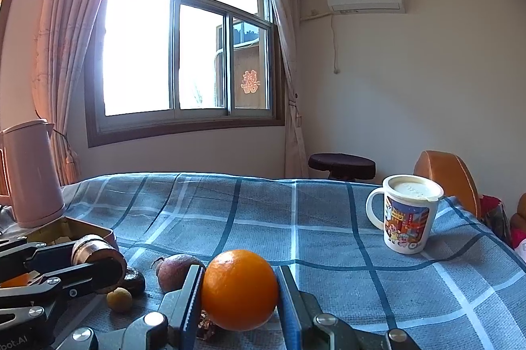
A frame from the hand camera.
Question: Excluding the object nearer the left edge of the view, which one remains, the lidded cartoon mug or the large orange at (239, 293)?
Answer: The lidded cartoon mug.

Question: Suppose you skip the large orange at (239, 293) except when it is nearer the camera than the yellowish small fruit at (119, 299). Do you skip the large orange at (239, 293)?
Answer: No.

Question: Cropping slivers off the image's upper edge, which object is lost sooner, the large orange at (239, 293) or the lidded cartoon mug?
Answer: The lidded cartoon mug.

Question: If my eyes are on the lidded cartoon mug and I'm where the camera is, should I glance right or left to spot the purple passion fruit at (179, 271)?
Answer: Left.

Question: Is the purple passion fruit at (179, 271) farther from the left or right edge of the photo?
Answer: Right.

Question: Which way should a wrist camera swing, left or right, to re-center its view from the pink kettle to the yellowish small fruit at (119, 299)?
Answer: Right.

